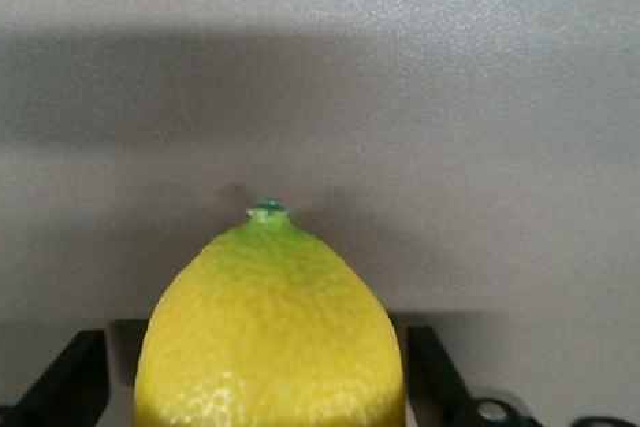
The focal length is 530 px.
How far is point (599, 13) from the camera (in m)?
0.13
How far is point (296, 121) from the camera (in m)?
0.14
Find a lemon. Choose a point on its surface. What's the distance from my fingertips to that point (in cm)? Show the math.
Where the fingertips would meet: at (258, 337), depth: about 16.4 cm
Lemon: at (270, 367), depth: about 9.6 cm
Ahead = object depth - fingertip depth = 9.6 - 16.4 = -6.8 cm
Right of the fingertips: about 0.7 cm
Down from the fingertips: about -1.9 cm
Total distance = sqrt(ahead^2 + right^2 + down^2) = sqrt((-6.8)^2 + 0.7^2 + (-1.9)^2) = 7.1 cm
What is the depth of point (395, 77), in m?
0.13
